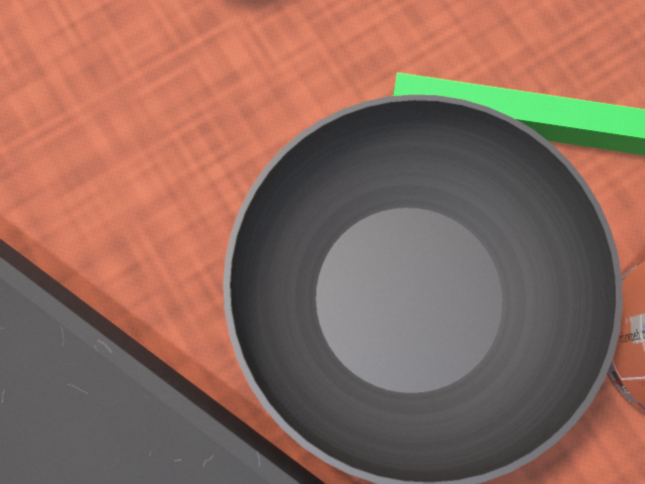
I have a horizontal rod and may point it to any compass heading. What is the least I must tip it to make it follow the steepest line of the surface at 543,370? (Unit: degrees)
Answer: 50
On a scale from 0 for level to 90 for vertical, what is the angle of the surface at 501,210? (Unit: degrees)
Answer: 41
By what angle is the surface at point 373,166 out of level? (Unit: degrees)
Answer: 44
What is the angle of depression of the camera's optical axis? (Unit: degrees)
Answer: 78
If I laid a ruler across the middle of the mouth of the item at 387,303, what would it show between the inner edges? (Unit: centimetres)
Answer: 13
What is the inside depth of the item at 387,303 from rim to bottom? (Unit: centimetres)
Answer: 4
